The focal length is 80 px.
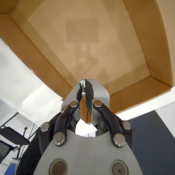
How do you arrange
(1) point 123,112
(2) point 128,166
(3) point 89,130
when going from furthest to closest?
(3) point 89,130, (1) point 123,112, (2) point 128,166

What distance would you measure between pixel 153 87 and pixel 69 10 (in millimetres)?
240

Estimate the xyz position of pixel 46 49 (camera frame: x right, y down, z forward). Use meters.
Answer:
(-0.097, -0.088, 0.185)

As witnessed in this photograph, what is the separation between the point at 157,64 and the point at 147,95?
0.224 ft

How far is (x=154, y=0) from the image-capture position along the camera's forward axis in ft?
0.272

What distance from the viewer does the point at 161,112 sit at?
118.9cm

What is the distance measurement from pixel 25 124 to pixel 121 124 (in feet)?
6.638

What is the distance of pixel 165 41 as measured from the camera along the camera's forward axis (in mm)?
107

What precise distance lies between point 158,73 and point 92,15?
0.186 meters

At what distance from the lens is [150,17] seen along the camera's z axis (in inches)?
4.08

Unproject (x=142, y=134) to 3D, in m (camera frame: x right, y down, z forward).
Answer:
(0.508, 0.441, 0.709)

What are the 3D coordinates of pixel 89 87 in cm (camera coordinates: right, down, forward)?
(0.2, 0.0, 11.5)

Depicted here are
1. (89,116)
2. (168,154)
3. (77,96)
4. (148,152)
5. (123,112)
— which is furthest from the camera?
(148,152)

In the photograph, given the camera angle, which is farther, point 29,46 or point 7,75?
point 7,75

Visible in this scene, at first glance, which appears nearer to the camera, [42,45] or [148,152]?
[42,45]

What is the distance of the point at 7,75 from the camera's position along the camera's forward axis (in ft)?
0.760

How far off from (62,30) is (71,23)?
0.97 inches

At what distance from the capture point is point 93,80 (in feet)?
0.398

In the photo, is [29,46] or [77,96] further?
[29,46]

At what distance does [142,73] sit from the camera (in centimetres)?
19.8

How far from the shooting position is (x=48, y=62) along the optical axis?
19.8 cm

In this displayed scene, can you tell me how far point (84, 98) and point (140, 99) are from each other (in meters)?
0.153

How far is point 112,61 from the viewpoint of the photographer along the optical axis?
7.44 inches
